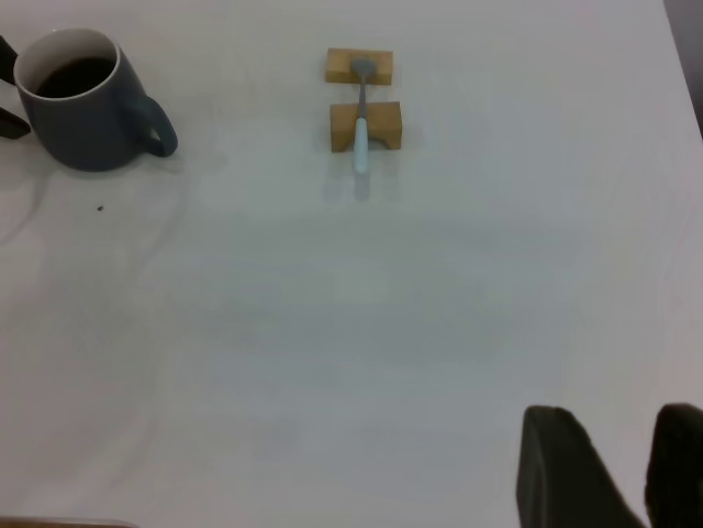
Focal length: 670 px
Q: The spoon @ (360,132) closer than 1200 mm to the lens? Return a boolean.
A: True
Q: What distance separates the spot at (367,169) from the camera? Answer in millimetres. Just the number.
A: 580
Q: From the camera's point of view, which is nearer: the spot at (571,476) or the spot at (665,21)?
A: spot at (571,476)
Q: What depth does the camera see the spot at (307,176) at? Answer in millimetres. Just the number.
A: 573
